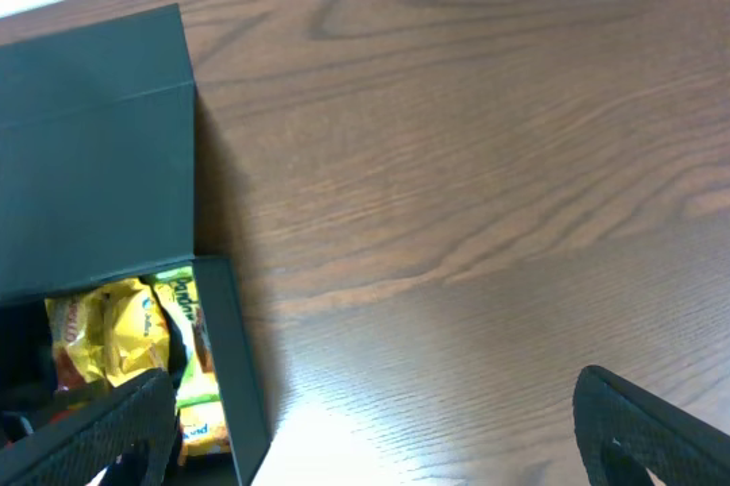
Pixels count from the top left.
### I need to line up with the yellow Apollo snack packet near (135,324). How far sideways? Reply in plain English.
That's 0.196 m left.

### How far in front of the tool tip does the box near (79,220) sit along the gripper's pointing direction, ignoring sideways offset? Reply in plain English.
0.251 m along the approach axis.

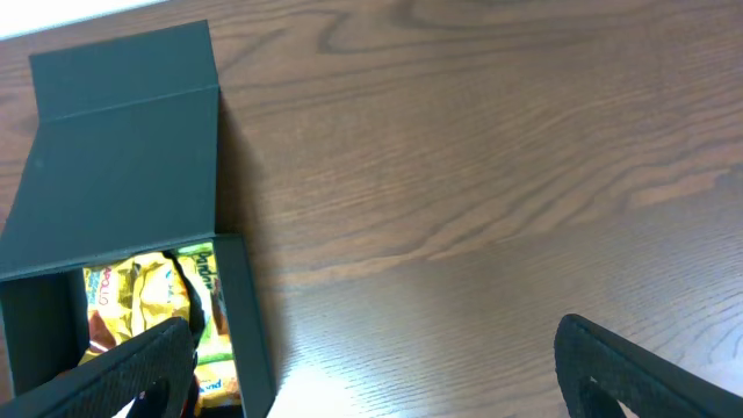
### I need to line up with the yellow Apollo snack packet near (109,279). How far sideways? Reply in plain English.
That's 0.258 m left.

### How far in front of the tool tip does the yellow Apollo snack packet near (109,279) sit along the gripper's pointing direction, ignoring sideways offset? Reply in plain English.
0.234 m along the approach axis.

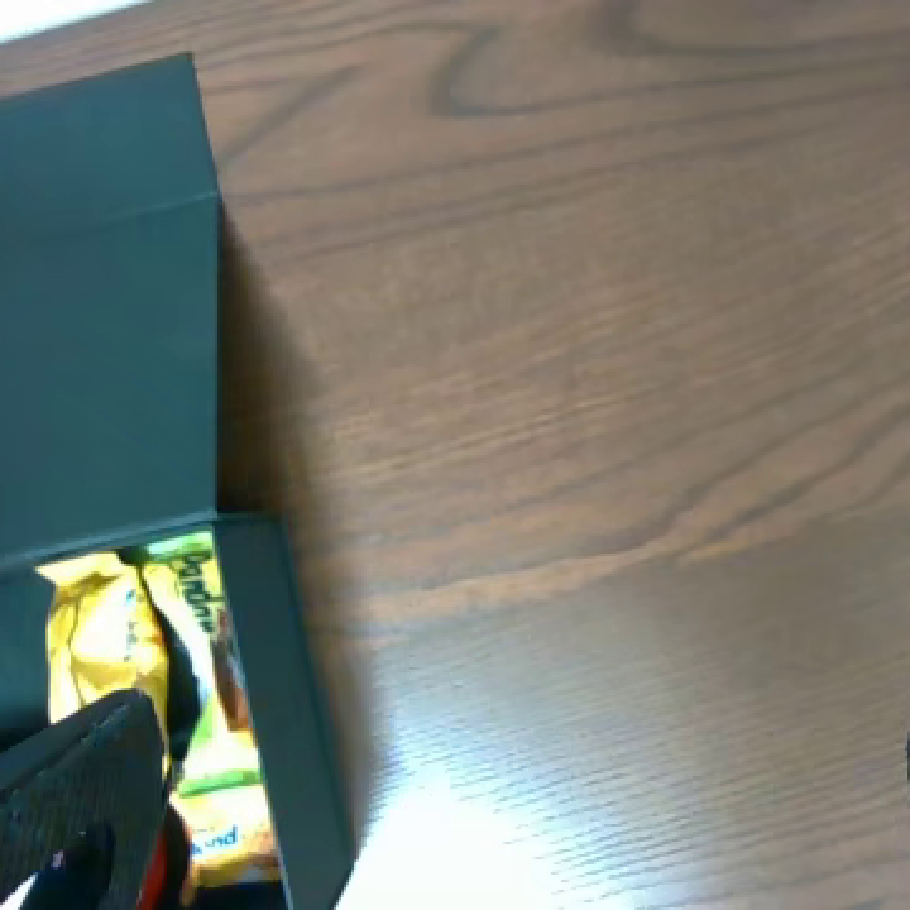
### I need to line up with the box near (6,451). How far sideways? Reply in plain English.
That's 0.227 m left.

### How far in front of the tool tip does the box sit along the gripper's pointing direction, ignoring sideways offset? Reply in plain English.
0.250 m along the approach axis.

